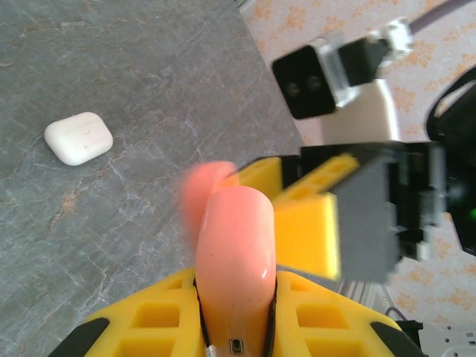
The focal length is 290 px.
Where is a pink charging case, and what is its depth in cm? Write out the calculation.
Position in the image: (233, 230)
Opposite edges: (195, 271), (275, 271)
Size in pixels = 275 − 195 = 80 px
Real size ≈ 1.9 cm
Depth = focal length × real size ÷ size in pixels = 290 × 1.9 ÷ 80 = 6.9 cm
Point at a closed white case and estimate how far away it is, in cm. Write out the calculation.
Position in the image: (78, 137)
Opposite edges: (52, 151), (105, 124)
Size in pixels = √((105 − 52)² + (151 − 124)²) = 59 px
Real size ≈ 5.8 cm
Depth = focal length × real size ÷ size in pixels = 290 × 5.8 ÷ 59 = 28.5 cm
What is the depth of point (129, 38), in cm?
39.9
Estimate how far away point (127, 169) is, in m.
0.329
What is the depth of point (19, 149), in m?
0.255
